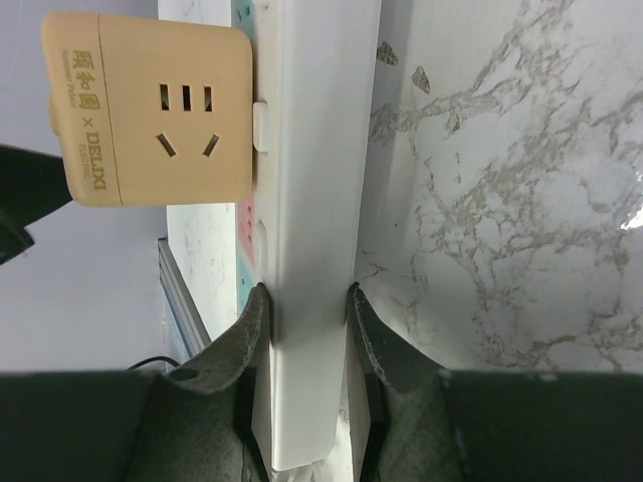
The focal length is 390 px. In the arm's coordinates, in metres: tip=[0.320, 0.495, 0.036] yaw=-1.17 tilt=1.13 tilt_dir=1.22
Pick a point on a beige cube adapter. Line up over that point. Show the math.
Beige cube adapter: pixel (151, 102)
Spot straight below the gripper: (363, 285)
Error right in the image: about -0.007 m
Error up in the image: about 0.068 m
Image right, in the arm's axes = (cos(yaw), sin(yaw)) = (cos(-1.17), sin(-1.17)) = (0.390, -0.921)
Image up, in the arm's axes = (-sin(yaw), cos(yaw)) = (0.921, 0.390)
Move = error right * image right + error up * image up = -0.007 * (0.390, -0.921) + 0.068 * (0.921, 0.390) = (0.060, 0.033) m
Goal = tip + move = (0.320, 0.495) + (0.060, 0.033) = (0.380, 0.528) m
Distance to move = sqrt(0.060^2 + 0.033^2) = 0.068 m
Lined up to begin with (within 0.02 m)? 0.068 >= 0.02, so no
